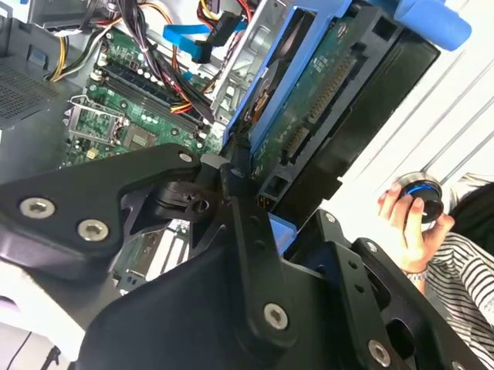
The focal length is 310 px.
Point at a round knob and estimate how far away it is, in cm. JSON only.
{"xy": [417, 184], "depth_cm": 44.4}
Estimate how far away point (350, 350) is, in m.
0.065
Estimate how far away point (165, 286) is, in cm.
6.6
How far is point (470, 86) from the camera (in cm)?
39.4
